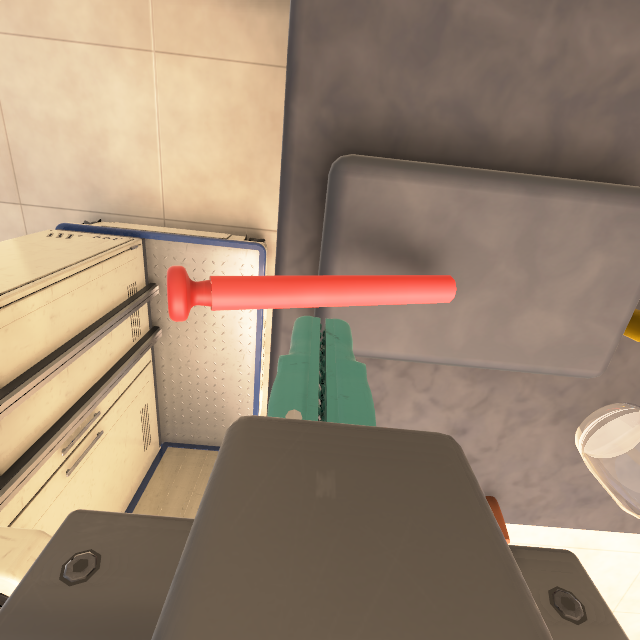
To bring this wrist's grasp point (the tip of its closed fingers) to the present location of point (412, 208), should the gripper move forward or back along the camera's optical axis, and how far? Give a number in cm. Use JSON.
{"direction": "forward", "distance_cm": 9.7}

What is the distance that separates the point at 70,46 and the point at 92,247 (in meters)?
0.601

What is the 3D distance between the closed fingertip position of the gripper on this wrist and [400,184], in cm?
14.6

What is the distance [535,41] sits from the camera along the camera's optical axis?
26.8cm

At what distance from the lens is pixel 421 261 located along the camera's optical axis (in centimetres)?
28.1

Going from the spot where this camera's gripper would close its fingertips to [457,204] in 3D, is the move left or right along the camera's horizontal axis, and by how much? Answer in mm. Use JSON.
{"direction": "right", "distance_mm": 97}

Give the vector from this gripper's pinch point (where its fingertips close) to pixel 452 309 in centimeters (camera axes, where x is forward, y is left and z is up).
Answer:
(12.7, -10.4, 1.5)

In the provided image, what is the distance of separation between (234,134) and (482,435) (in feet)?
3.454

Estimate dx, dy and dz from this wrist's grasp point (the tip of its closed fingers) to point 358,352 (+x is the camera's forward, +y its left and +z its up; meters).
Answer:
(0.144, -0.032, -0.021)

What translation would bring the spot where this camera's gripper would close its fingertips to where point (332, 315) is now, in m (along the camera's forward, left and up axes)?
(0.130, -0.010, 0.010)

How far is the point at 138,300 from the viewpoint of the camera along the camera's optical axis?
97.1 centimetres

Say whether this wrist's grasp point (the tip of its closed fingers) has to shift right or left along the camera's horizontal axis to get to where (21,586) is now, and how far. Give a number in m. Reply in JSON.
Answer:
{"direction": "left", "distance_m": 0.038}

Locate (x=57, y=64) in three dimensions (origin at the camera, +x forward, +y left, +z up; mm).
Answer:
(1031, 725, 705)

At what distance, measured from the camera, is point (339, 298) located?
0.739 ft

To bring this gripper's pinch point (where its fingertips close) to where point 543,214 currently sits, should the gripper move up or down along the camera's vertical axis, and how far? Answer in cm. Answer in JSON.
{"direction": "up", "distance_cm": 8.2}

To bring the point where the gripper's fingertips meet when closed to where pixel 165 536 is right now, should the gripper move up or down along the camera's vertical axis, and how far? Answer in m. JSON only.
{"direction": "down", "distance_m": 0.026}

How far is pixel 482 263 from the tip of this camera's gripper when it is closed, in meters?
0.173

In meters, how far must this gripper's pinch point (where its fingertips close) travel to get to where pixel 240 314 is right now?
1.009

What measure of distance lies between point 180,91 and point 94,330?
2.365ft

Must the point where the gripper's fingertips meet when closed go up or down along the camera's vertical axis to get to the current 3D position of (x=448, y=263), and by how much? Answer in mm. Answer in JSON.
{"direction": "up", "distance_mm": 49}
